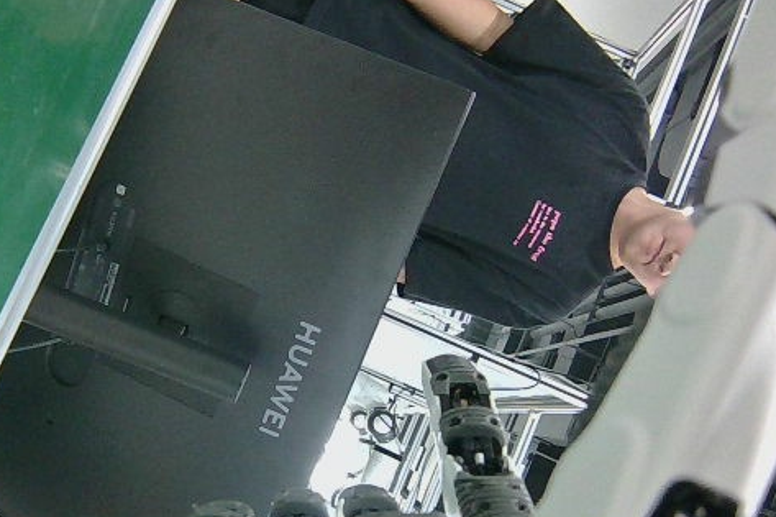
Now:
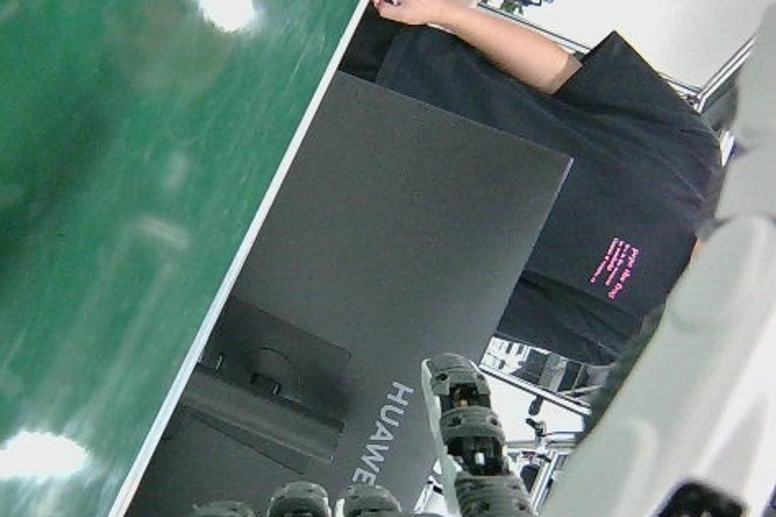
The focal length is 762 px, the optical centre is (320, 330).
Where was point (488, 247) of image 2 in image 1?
[391, 184]
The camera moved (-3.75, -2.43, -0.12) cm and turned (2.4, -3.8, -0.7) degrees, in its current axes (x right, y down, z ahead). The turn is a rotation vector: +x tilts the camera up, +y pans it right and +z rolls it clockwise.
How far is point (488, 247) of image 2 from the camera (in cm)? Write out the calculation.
Match in image 1: (391, 184)
Lens distortion: small
With the camera's turn undone = (391, 184) rotated by (-2.4, 3.8, 0.7) degrees = (443, 217)
Parallax in x = 443 - 488 = -45 px
Pixels from centre = 443 - 320 = 123 px
Depth = (focal length * move right - pixels from centre * move ahead) / parallax = (762 * (-3.75) - 123 * (-0.12)) / (-45) = (-2857.5 - (-14.76)) / (-45) = -2842.74 / (-45) = 63.2 cm
